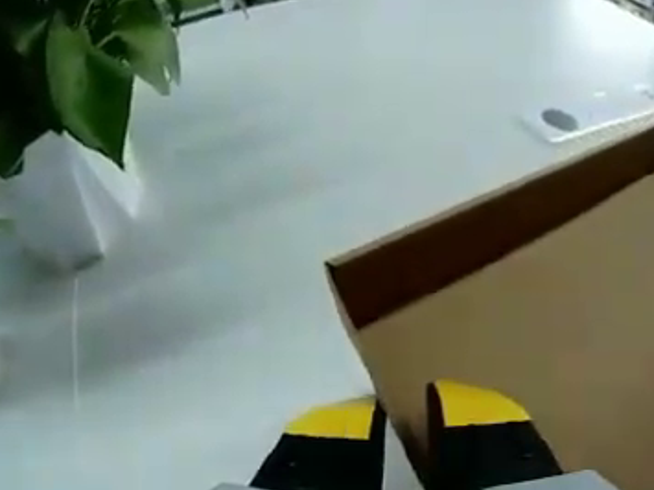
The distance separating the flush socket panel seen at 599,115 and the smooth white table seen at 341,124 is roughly 30.0 cm.
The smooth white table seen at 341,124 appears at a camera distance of 37.1 cm.
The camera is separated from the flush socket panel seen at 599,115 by 35.3 cm.
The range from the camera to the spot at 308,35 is 53.7 cm.
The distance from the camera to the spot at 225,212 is 31.2 cm.
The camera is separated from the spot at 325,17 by 59.2 cm.
